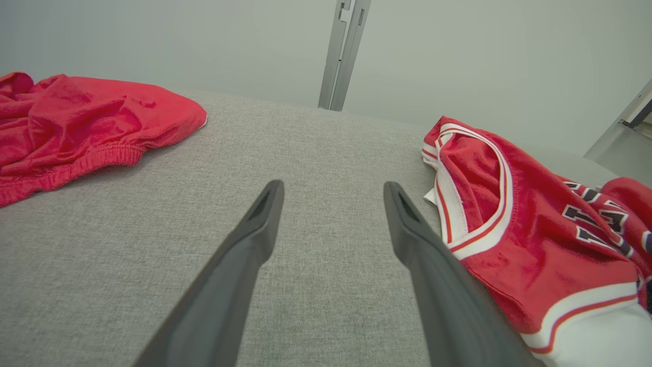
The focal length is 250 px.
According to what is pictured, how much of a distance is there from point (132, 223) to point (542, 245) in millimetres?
332

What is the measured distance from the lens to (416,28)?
0.613m

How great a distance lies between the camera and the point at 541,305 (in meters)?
0.162

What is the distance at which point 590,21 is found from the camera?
0.618 m

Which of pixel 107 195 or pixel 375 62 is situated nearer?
pixel 107 195

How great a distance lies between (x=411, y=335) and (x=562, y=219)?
18.4 cm

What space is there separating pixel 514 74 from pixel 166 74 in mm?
964

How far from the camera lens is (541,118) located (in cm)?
79.5

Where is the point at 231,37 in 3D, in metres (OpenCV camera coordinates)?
(-0.231, -0.339, 0.602)

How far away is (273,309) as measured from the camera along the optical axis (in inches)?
5.99

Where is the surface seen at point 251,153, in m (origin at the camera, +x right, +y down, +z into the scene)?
(-0.077, -0.023, 0.260)

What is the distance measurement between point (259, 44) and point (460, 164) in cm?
57.3

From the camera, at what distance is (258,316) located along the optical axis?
0.484 feet

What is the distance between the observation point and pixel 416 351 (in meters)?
0.151

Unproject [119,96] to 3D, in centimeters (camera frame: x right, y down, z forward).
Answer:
(-22.0, -8.5, 25.7)

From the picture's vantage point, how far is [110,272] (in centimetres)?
14.8

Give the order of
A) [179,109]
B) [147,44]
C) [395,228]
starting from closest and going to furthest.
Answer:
[395,228] → [179,109] → [147,44]

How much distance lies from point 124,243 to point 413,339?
201mm

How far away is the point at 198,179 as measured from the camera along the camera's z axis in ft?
0.716

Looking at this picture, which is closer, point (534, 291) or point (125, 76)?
point (534, 291)

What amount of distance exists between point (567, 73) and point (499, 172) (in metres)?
0.773

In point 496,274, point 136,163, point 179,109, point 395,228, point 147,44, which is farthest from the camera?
point 147,44

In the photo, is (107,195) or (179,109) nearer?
(107,195)
